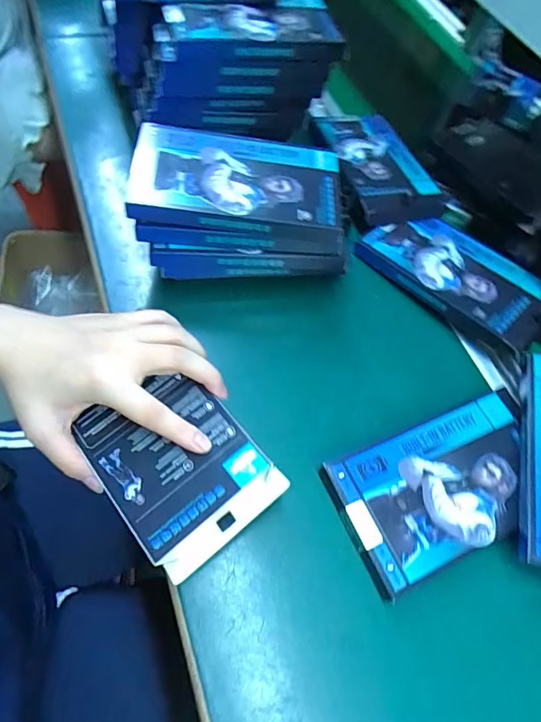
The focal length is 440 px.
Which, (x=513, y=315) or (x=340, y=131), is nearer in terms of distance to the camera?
(x=513, y=315)

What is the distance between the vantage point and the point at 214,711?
0.252 m

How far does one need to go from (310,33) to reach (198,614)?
0.505 m

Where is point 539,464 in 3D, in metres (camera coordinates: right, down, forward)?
(0.199, 0.076, 0.327)

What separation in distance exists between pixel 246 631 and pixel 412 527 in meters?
0.127

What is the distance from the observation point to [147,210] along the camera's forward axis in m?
0.331

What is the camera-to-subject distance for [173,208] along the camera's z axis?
13.04 inches

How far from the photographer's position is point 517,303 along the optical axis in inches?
15.75

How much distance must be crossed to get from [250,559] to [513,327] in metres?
0.289

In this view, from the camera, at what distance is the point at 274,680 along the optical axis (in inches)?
10.42

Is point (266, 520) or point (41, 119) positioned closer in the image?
point (266, 520)

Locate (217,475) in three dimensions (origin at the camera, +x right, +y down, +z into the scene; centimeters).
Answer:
(-3.5, 7.6, 29.4)

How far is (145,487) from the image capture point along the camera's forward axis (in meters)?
0.293

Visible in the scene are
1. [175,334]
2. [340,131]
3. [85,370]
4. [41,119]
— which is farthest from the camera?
[41,119]

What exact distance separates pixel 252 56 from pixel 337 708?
1.713ft

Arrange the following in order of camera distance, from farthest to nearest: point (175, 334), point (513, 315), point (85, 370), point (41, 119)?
point (41, 119) > point (513, 315) > point (175, 334) > point (85, 370)

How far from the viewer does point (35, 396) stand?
0.964 feet

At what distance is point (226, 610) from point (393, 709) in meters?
0.114

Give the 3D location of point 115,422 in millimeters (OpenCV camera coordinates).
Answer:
(-109, 44, 313)

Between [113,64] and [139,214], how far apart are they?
0.302 m

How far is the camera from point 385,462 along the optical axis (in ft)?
1.058

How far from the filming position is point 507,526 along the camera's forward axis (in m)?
0.314

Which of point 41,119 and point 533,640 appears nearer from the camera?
point 533,640
